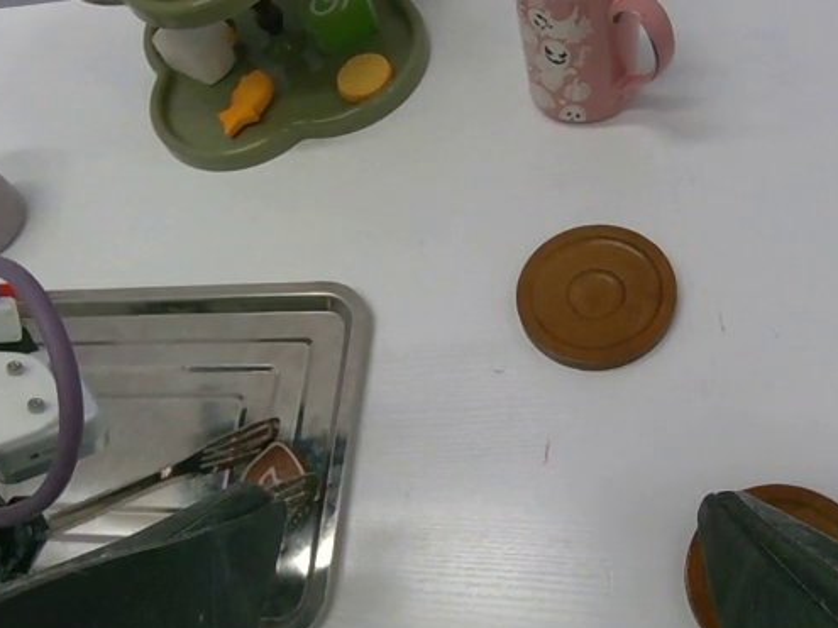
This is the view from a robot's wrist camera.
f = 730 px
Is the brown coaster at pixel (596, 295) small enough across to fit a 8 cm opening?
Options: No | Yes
No
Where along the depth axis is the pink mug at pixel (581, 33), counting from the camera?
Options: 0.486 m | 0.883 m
0.486 m
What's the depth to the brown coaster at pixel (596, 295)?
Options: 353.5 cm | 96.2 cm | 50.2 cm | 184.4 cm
50.2 cm
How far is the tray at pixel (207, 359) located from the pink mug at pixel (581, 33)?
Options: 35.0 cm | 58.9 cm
35.0 cm
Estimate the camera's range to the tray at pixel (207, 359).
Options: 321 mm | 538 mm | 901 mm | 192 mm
538 mm
